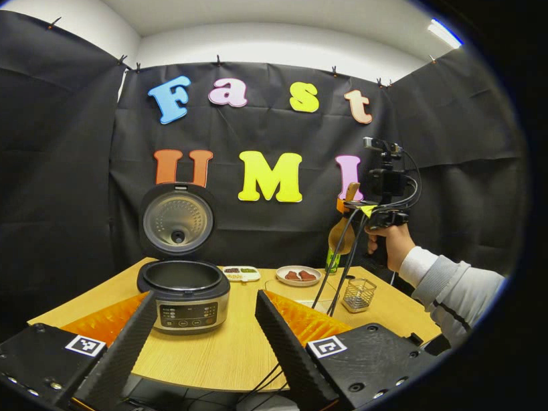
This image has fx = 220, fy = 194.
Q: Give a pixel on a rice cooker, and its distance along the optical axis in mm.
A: (184, 296), 379 millimetres
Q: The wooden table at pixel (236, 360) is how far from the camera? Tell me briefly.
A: Maybe 338 millimetres.
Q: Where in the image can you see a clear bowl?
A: This photo doesn't show any clear bowl.
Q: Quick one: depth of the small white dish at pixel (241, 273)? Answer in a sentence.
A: The depth is 880 millimetres.
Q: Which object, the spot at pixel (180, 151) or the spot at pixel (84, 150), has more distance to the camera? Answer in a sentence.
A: The farther one is the spot at pixel (180, 151).
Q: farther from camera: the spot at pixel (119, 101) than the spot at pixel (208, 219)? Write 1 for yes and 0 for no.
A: 1
